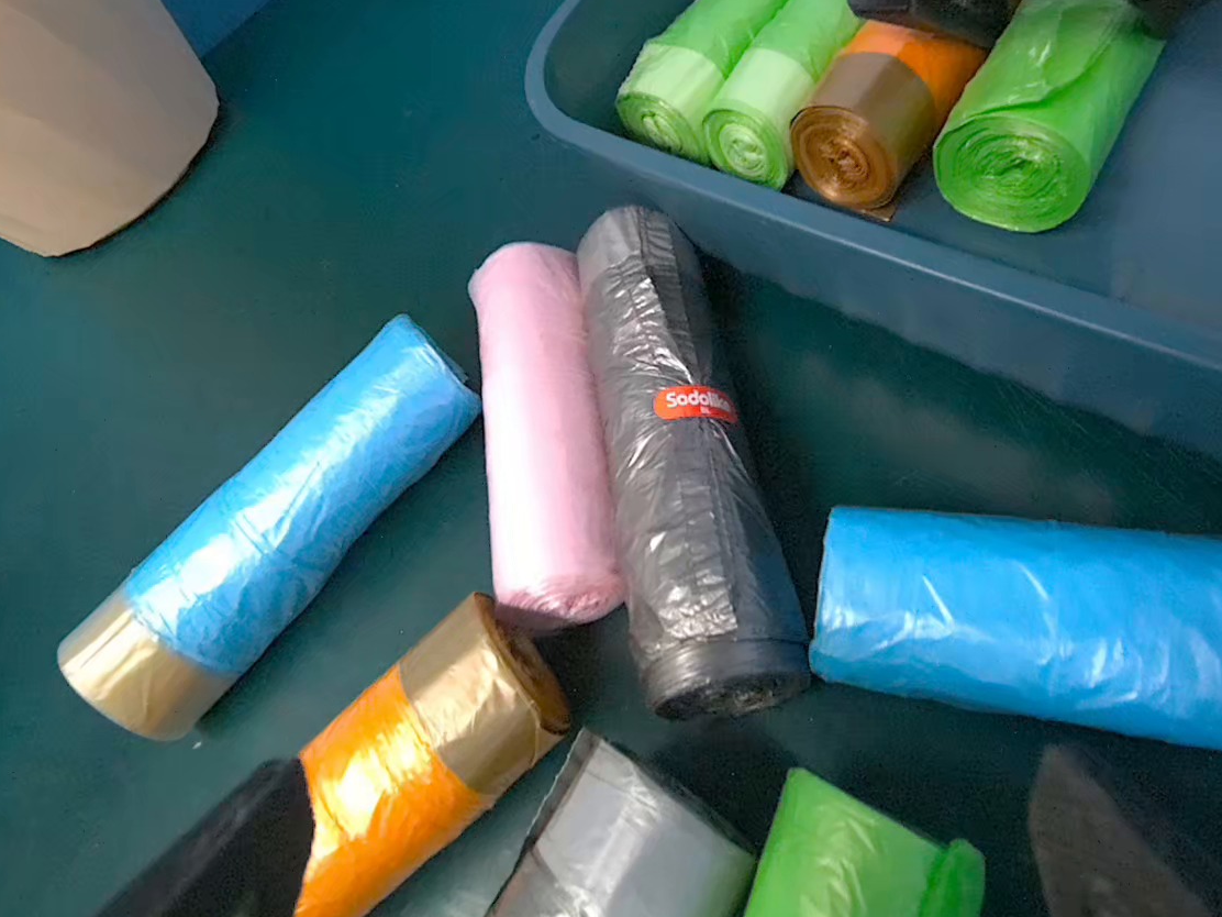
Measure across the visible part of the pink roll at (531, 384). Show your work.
Actual size: about 13.3 cm
Edge pixels: (513, 245), (564, 624)
Size in the image = sqrt((564 - 513)^2 + (624 - 245)^2) = 382 px
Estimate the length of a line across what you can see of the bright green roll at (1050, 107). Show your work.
Actual size: about 4.5 cm
Edge pixels: (979, 70), (1115, 141)
Size in the image = sqrt((1115 - 979)^2 + (141 - 70)^2) = 153 px
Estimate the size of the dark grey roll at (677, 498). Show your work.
Actual size: about 15.9 cm
Edge pixels: (595, 223), (742, 713)
Size in the image = sqrt((742 - 595)^2 + (713 - 223)^2) = 512 px
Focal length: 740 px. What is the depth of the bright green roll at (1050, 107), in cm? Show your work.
Distance = focal length * actual size / size in the image = 740 * 4.5 / 153 = 21.8 cm
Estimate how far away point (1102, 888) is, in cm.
8.1
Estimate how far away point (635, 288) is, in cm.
24.4
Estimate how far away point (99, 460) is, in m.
0.366
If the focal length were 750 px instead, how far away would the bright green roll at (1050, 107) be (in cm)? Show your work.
Distance = focal length * actual size / size in the image = 750 * 4.5 / 153 = 22.1 cm
